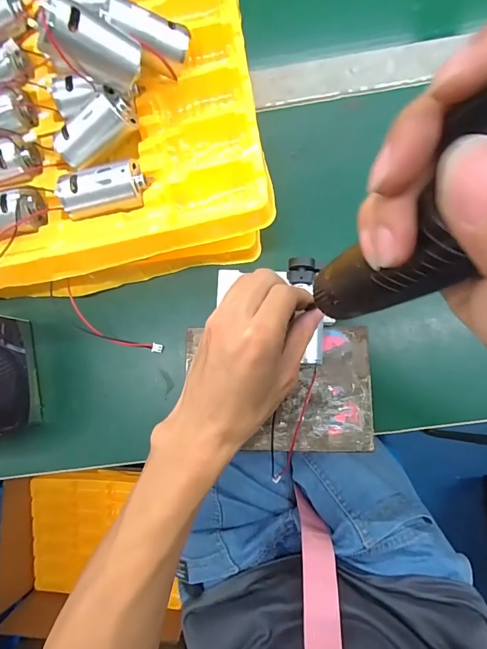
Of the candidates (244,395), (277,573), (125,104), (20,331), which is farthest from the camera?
(277,573)

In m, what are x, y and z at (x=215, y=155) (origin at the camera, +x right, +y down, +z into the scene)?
(-0.022, -0.133, 0.305)

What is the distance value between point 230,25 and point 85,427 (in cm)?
36.6

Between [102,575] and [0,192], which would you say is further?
[0,192]

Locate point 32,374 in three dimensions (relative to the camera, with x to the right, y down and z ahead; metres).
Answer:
(-0.178, 0.042, 0.327)

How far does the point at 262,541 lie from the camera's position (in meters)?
0.397

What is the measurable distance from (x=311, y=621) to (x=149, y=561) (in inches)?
7.43

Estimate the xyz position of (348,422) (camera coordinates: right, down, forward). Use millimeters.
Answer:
(82, 76, 303)

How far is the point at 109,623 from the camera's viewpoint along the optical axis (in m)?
0.232

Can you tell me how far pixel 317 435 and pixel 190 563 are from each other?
24.3 centimetres

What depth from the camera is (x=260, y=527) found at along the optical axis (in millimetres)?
410

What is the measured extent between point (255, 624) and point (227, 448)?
0.242 metres

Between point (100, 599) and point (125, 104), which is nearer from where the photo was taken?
point (100, 599)

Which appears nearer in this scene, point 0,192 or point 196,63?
point 0,192

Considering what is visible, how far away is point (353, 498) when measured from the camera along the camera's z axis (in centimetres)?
39.0

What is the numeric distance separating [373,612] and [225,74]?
0.471 meters

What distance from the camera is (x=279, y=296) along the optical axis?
231 millimetres

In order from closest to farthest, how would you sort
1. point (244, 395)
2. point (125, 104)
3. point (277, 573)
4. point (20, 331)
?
point (244, 395), point (125, 104), point (20, 331), point (277, 573)

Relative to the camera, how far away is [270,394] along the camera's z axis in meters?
0.234

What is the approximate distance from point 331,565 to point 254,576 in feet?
0.293

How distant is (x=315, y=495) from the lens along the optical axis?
418 mm

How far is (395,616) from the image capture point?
13.42 inches

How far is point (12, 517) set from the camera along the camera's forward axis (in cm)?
77.0
